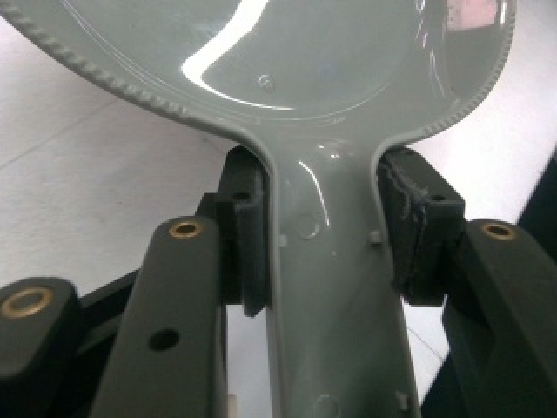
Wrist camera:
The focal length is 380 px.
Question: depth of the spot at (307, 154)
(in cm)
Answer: Around 10.0 cm.

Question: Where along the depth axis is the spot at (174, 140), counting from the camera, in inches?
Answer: Around 7.2 in.

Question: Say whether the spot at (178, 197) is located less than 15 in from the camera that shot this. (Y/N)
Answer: Y.

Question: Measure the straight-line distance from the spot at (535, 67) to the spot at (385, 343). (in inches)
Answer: Around 12.0 in.

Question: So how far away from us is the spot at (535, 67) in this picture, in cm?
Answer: Around 28.4 cm.

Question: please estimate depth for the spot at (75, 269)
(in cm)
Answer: Around 15.0 cm.

